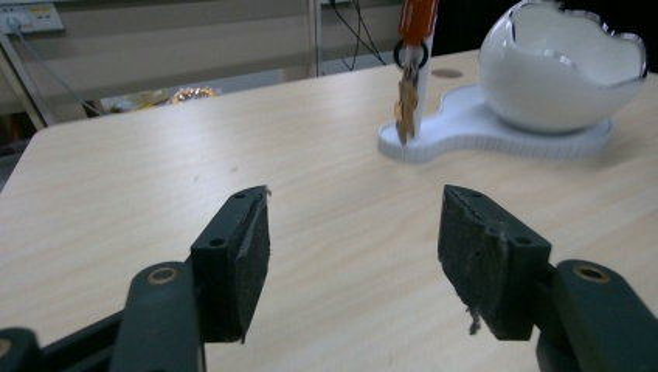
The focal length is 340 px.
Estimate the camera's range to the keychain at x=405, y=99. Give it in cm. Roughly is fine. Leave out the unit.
29
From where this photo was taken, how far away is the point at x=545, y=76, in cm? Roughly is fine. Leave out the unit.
27
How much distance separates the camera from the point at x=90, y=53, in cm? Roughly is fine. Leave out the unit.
126
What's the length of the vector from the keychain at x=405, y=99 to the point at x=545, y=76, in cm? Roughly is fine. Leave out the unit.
11
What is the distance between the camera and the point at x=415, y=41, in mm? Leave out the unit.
266
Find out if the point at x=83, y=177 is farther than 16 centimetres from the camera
Yes
